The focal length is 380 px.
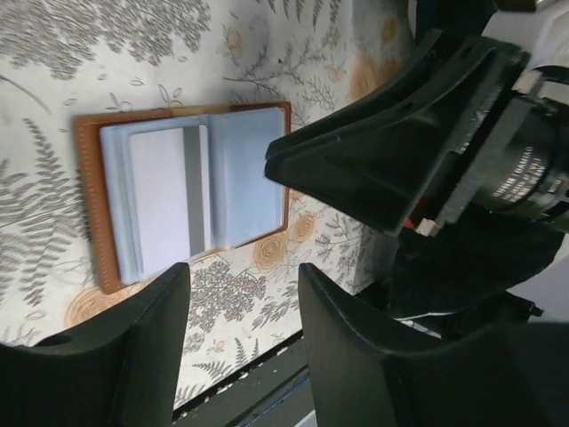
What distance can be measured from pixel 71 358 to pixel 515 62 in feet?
0.65

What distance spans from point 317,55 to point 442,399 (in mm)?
296

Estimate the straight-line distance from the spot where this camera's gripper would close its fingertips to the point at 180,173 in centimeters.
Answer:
10.4

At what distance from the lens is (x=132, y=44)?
19.9 cm

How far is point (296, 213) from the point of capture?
33.8cm

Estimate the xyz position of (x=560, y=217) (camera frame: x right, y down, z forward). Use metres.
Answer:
(0.147, 0.002, 0.217)

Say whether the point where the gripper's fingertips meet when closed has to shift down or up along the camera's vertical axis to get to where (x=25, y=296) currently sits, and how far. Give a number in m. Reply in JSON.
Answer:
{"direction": "down", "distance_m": 0.024}

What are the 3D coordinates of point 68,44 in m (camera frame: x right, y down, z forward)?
(-0.105, -0.082, 0.177)

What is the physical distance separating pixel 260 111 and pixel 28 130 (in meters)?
0.14

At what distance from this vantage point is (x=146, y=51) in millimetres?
206

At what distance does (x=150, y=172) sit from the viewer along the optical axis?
21.5cm

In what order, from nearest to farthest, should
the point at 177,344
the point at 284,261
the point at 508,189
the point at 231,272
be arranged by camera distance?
the point at 177,344, the point at 508,189, the point at 231,272, the point at 284,261

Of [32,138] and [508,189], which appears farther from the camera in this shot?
[508,189]

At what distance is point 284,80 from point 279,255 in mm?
145

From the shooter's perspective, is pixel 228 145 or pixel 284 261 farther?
pixel 284 261

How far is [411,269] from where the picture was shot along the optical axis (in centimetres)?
40.0

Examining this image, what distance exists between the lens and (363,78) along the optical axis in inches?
13.95

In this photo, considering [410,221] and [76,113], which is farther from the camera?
[410,221]

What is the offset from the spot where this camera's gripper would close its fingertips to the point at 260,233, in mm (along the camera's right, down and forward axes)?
(-3, -5, 146)

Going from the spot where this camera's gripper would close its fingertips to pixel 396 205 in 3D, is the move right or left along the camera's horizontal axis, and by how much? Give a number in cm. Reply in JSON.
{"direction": "right", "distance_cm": 7.6}

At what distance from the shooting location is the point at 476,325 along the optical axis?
0.44 m

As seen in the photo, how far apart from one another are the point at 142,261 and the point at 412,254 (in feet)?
0.90

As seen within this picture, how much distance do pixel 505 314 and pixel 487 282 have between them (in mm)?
70

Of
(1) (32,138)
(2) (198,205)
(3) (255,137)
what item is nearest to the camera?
(1) (32,138)

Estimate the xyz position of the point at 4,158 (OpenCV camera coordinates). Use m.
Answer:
(-0.133, -0.026, 0.169)

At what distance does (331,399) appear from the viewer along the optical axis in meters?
0.09

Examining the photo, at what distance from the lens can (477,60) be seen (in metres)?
0.17
